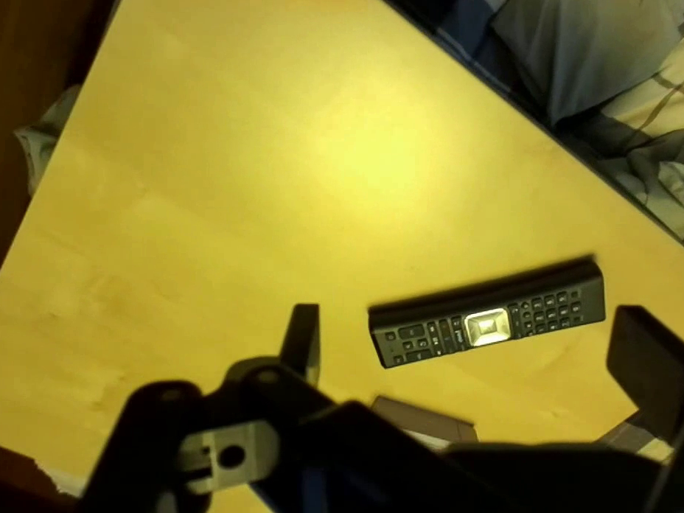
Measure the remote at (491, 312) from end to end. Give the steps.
Actual span ≈ 18.2 cm
Edge pixels: (373, 339), (603, 288)
Span in pixels = √((603 - 373)² + (339 - 288)²) = 236 px
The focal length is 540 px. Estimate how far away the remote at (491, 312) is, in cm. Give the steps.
Depth = focal length × actual span / span in pixels = 540 × 18.2 / 236 = 41.6 cm
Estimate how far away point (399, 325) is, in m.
0.435
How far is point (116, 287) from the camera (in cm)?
44.1
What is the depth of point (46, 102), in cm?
119.6
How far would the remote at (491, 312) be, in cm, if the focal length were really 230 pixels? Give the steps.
Depth = focal length × actual span / span in pixels = 230 × 18.2 / 236 = 17.7 cm
